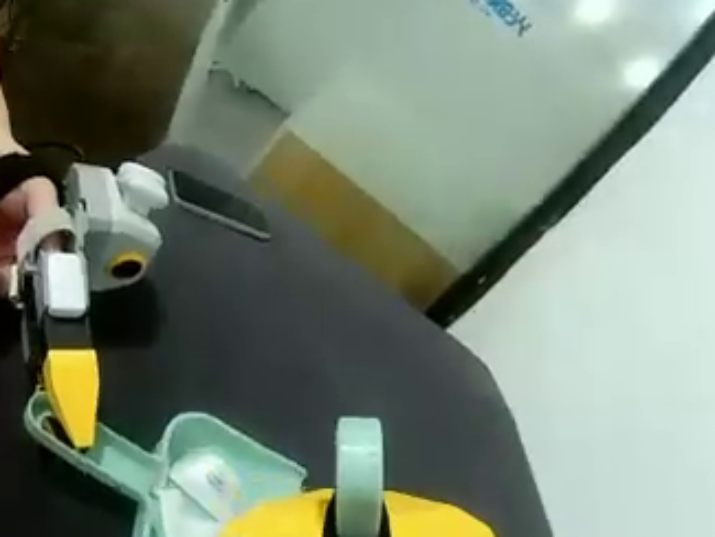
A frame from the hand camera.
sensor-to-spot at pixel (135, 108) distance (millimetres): 903
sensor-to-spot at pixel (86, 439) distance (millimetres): 177
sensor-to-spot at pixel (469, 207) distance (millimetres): 1014
